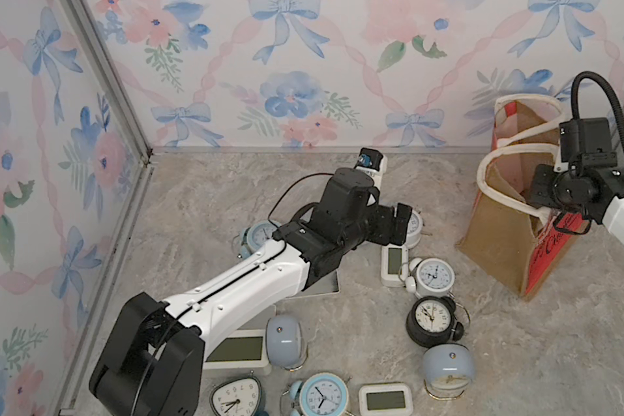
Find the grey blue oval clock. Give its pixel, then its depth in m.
(283, 337), 0.831 m
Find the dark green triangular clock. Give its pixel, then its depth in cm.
(237, 401), 80.9 cm
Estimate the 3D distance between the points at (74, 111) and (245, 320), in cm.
69.3
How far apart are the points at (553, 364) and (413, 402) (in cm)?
27.6
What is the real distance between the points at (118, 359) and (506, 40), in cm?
93.7
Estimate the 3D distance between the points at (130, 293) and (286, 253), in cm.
55.0
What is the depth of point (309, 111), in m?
1.184
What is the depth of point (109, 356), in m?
0.476
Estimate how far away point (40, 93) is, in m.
0.875
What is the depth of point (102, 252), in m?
1.084
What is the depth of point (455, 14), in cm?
99.1
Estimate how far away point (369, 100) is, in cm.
115.6
